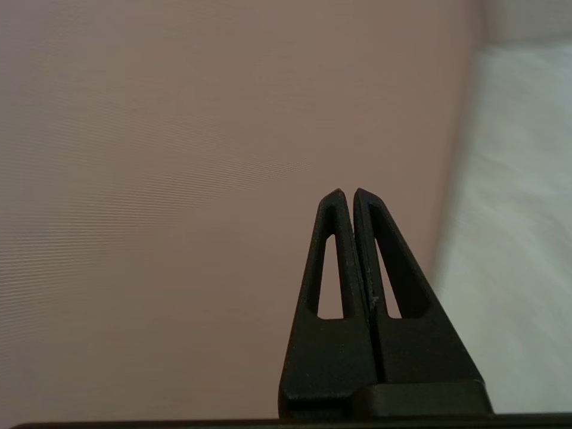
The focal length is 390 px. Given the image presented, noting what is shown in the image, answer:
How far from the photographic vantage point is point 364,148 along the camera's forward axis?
48.8cm

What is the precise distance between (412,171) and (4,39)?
54.7cm

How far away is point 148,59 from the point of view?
0.28 m

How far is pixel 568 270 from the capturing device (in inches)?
26.34

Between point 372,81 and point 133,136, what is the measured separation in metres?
0.33

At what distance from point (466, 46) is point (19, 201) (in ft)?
3.18

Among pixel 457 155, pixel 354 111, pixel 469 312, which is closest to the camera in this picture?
pixel 354 111

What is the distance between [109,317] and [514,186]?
0.83 meters

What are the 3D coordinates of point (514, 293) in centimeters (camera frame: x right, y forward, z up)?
(42.9, 69.2, -14.8)

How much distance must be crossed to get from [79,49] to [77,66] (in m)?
0.01

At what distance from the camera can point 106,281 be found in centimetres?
27.2

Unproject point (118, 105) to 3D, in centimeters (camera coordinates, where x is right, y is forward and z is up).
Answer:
(-11.3, 27.0, 7.3)

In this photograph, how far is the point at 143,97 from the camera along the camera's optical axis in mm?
280

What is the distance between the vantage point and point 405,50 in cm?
57.0

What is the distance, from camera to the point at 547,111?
872 millimetres

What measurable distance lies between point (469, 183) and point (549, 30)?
49.9 centimetres

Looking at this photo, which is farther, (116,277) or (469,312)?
(469,312)

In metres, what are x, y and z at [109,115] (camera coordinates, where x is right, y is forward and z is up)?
(-0.117, 0.266, 0.066)

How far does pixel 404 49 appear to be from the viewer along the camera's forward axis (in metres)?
0.57

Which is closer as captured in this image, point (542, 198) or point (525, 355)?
point (525, 355)

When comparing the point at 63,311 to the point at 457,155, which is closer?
the point at 63,311

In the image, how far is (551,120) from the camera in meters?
0.85

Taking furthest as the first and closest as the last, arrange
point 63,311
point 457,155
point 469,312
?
point 457,155 → point 469,312 → point 63,311
